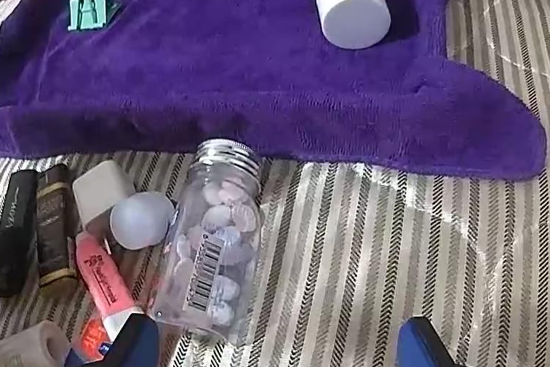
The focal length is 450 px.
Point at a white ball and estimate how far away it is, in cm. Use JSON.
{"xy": [138, 220], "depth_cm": 18.1}
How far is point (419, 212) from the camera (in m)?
0.182
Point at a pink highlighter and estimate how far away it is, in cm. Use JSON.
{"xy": [114, 302], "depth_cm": 16.4}
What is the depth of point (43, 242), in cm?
21.3
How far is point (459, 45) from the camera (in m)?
0.219
